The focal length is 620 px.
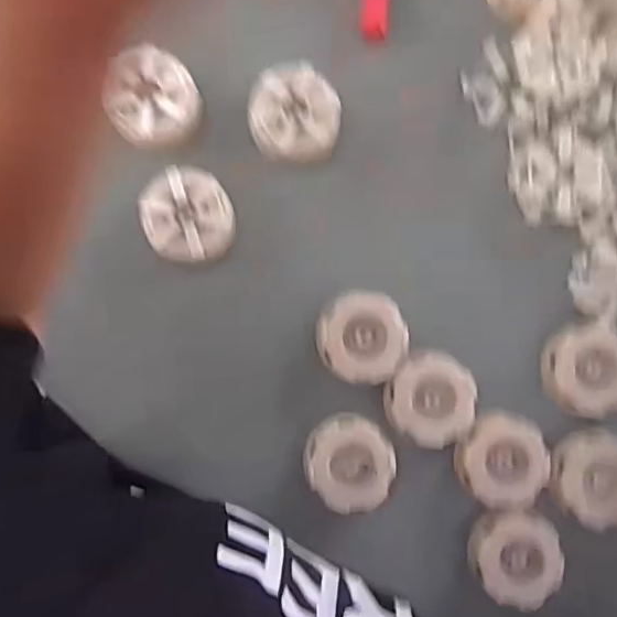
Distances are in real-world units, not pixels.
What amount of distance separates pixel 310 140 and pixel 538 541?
32.1 centimetres

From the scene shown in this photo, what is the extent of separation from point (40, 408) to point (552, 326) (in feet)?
1.149

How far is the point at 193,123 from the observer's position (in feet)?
1.436

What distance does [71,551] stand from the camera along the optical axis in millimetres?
326

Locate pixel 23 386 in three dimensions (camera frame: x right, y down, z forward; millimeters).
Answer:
(-146, 40, 313)

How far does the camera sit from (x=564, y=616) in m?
0.440

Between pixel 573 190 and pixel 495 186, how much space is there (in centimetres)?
5.5

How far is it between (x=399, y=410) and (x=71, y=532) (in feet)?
0.739

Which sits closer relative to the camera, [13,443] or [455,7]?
[13,443]

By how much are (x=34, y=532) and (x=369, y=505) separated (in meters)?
0.218

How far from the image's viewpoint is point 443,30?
0.458m

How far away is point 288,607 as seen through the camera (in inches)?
12.51

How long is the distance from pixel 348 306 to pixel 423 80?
17.8 centimetres

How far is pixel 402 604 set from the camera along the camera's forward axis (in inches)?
14.11

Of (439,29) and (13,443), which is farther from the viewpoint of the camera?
(439,29)

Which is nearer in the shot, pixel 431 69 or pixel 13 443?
pixel 13 443

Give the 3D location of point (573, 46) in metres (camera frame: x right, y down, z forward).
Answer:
(0.185, -0.183, 0.446)

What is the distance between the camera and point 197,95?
437 millimetres

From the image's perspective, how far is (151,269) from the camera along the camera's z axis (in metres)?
0.448

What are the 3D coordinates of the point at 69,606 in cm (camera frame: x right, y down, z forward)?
(-12.6, 15.7, 32.0)

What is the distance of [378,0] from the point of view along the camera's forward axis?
456 millimetres
